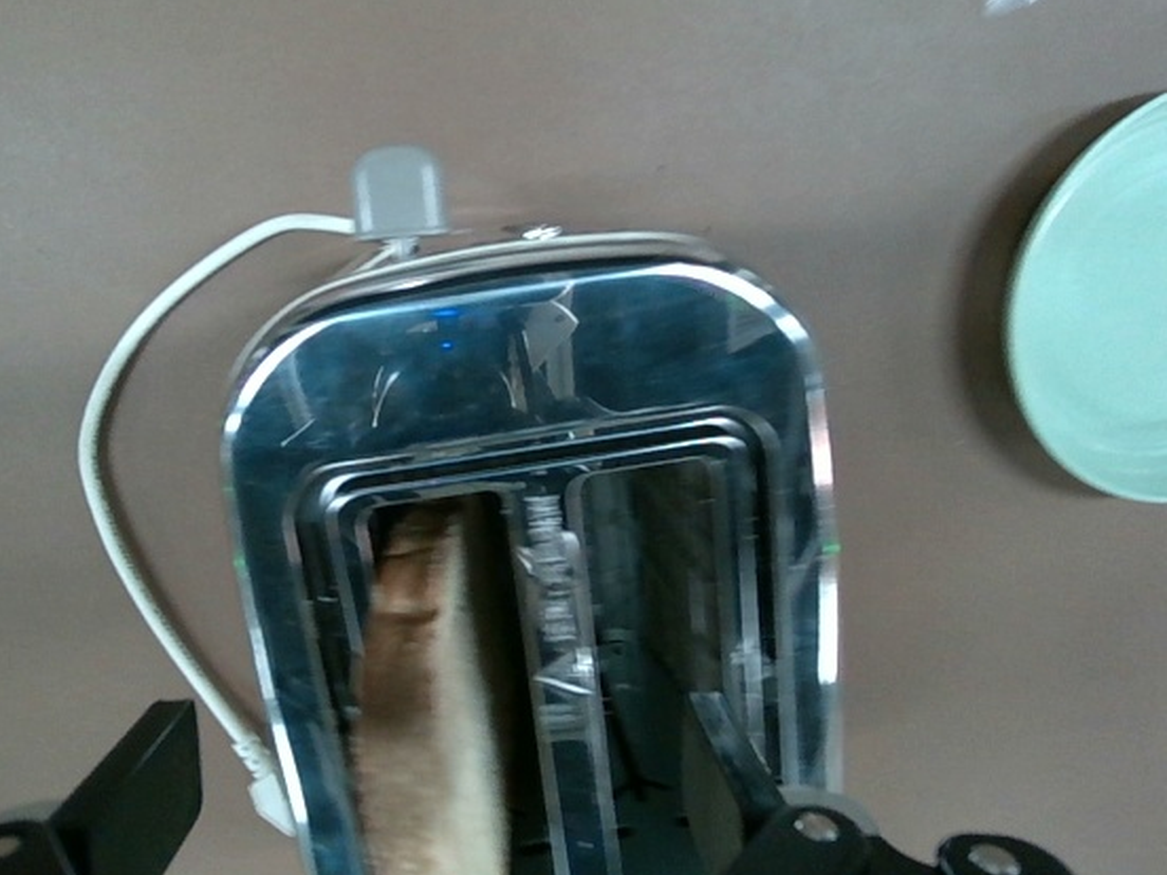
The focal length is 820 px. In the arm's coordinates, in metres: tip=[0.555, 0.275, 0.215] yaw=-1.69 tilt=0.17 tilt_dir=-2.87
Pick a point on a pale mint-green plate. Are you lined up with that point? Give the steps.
Pale mint-green plate: pixel (1089, 286)
Where the gripper would land: (445, 678)
Error right in the picture ≈ 0.306 m
Error up in the picture ≈ 0.057 m
Picture right, in the arm's axes = (cos(yaw), sin(yaw)) = (cos(-1.69), sin(-1.69)) = (-0.119, -0.993)
Picture up, in the arm's axes = (-sin(yaw), cos(yaw)) = (0.993, -0.119)
Move = error right * picture right + error up * picture up = 0.306 * (-0.119, -0.993) + 0.057 * (0.993, -0.119) = (0.020, -0.311) m
Goal = tip + move = (0.555, 0.275) + (0.020, -0.311) = (0.575, -0.036) m
Length of the move = sqrt(0.020^2 + (-0.311)^2) = 0.312 m
Lined up (within 0.02 m)? 0.312 >= 0.02, so no
